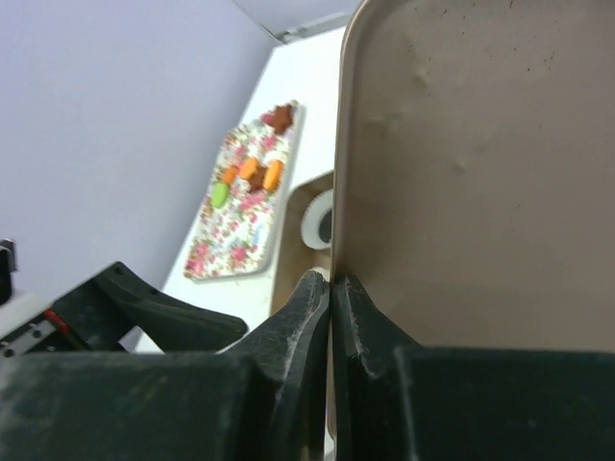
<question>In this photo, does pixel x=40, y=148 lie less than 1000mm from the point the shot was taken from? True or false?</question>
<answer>True.</answer>
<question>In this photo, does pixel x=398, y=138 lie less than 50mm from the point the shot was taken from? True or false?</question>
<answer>False.</answer>
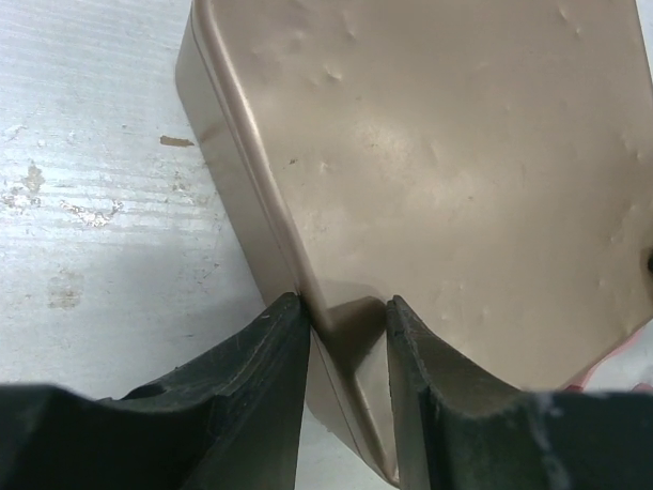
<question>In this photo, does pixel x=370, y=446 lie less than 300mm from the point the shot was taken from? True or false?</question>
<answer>True.</answer>
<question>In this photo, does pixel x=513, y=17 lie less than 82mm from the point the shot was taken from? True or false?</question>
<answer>False.</answer>
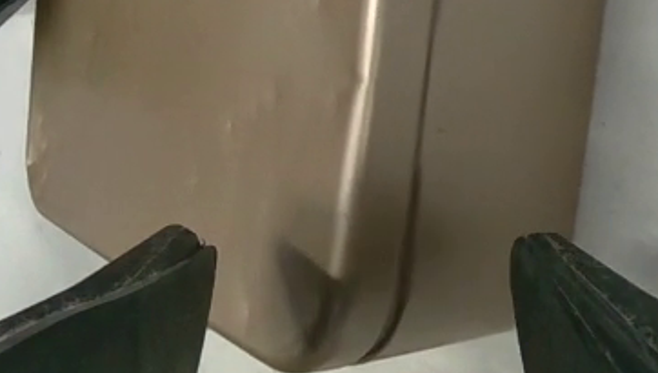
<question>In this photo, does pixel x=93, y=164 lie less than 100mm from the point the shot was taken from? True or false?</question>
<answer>False.</answer>
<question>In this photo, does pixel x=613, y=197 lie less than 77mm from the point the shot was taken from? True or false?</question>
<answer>False.</answer>
